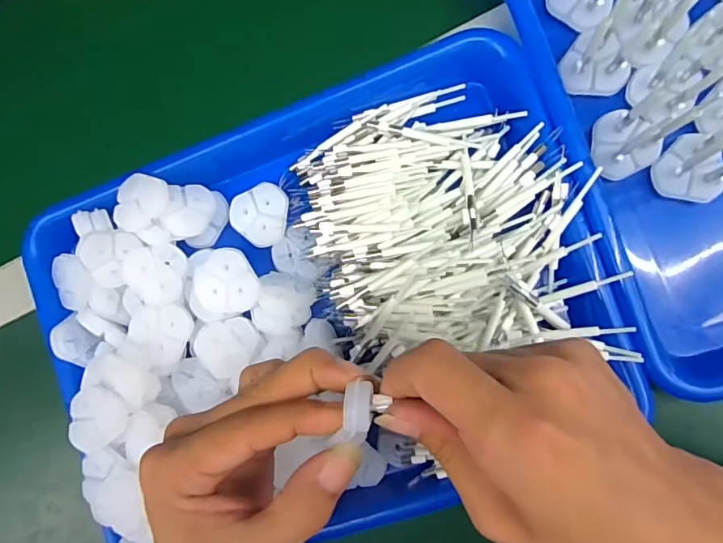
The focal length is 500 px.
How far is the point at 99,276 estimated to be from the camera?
0.296m

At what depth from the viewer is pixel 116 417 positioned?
0.281 meters

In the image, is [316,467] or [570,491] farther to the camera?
[316,467]

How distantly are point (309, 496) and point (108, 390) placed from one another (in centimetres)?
16.2

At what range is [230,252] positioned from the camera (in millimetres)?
289

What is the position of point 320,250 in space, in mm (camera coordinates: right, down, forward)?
(-25, -11, 292)

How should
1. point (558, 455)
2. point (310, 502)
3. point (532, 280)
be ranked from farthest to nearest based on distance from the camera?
point (532, 280) → point (310, 502) → point (558, 455)

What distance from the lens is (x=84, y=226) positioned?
0.308 m

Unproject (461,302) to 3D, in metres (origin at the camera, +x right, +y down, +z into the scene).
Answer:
(0.054, 0.018, 0.271)

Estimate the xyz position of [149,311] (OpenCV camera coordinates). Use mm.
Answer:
(-128, 25, 294)

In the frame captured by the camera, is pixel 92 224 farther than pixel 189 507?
Yes

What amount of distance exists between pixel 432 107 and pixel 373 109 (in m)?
0.036

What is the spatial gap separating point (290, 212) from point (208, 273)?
0.210ft

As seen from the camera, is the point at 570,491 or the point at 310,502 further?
the point at 310,502

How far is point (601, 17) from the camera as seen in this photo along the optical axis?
297 millimetres

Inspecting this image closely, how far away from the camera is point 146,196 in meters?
0.295

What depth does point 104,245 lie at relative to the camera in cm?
29.3

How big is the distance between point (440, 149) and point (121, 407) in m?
0.239

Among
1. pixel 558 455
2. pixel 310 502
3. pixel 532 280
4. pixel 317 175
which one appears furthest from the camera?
pixel 317 175

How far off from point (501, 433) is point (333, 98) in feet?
0.755

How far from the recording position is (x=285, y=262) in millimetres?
317

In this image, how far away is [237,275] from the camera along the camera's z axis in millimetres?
290

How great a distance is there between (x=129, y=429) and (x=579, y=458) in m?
0.243
